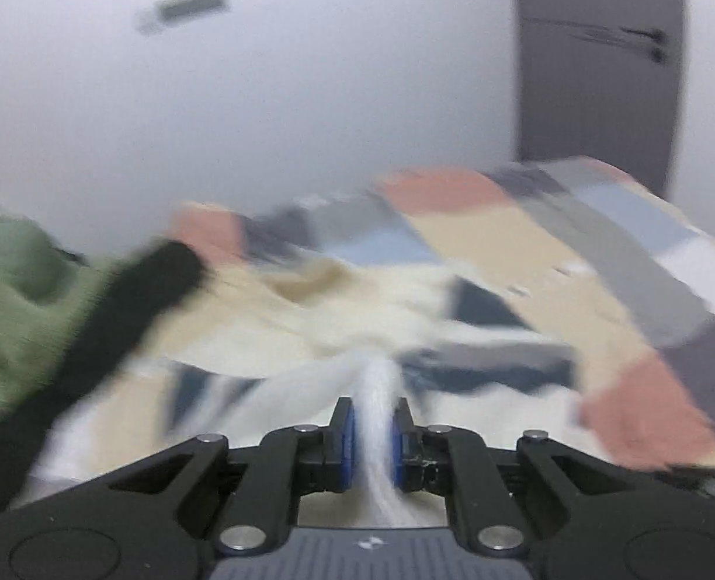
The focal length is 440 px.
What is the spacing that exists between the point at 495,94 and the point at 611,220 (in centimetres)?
141.3

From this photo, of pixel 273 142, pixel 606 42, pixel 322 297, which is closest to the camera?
pixel 322 297

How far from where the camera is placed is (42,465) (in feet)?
1.466

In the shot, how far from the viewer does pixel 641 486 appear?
66 mm

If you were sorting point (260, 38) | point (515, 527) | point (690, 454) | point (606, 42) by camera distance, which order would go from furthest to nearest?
point (260, 38), point (606, 42), point (690, 454), point (515, 527)

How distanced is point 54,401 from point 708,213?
5.565 feet

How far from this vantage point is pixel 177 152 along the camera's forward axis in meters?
1.671

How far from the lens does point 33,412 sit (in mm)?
478

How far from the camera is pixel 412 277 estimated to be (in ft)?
2.069

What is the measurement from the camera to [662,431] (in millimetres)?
399

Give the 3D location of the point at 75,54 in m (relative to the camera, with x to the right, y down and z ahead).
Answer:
(-1.151, -0.966, 1.302)

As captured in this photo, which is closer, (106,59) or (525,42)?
(106,59)

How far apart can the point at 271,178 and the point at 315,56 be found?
56.4 centimetres

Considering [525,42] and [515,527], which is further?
[525,42]

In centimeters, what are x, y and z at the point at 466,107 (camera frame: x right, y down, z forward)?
(51.0, -88.0, 191.7)

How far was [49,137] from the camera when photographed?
4.711 ft

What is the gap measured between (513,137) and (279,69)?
1.212 metres

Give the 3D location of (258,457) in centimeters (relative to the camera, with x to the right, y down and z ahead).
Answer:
(-2.2, 3.6, 8.8)

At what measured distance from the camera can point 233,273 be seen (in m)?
0.777

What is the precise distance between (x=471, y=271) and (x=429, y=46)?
1.485 metres

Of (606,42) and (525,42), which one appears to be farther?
(525,42)

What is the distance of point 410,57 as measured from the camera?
5.652 feet

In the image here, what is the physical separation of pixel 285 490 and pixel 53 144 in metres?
2.003
